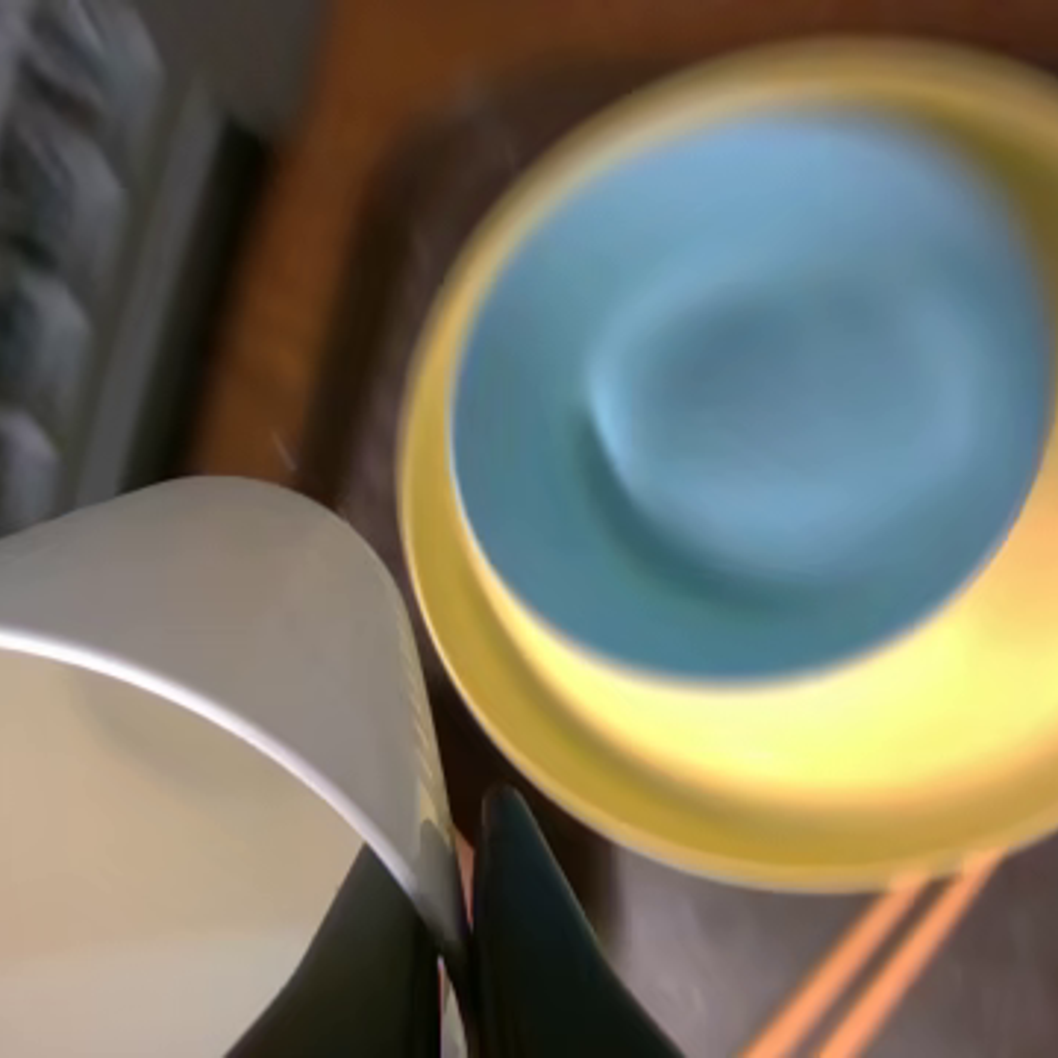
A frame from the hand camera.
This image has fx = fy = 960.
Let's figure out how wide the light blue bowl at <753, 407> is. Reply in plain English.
From the image, the width of the light blue bowl at <753, 407> is estimated at 0.132m.

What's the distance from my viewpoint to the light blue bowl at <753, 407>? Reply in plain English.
Measured from the camera, the light blue bowl at <753, 407> is 0.235m away.

